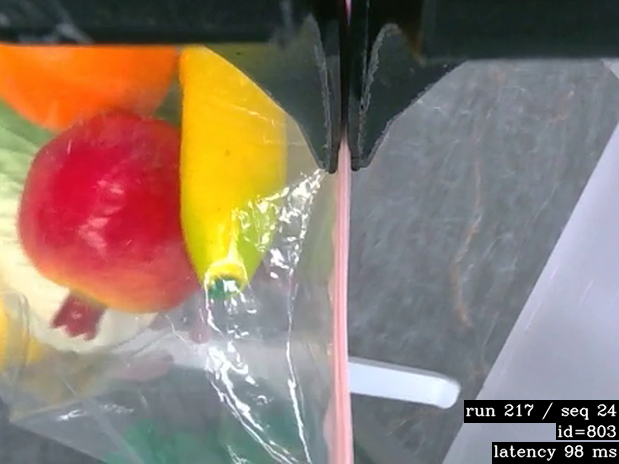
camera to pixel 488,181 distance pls about 57.8 centimetres
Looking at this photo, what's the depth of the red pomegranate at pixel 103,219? about 19.3 centimetres
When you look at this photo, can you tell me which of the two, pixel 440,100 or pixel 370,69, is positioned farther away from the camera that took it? pixel 440,100
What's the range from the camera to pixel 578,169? about 62.9 centimetres
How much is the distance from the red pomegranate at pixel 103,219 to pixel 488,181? about 46.8 centimetres
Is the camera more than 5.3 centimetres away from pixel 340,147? yes
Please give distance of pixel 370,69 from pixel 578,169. about 62.6 centimetres
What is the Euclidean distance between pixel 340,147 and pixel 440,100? about 44.4 centimetres
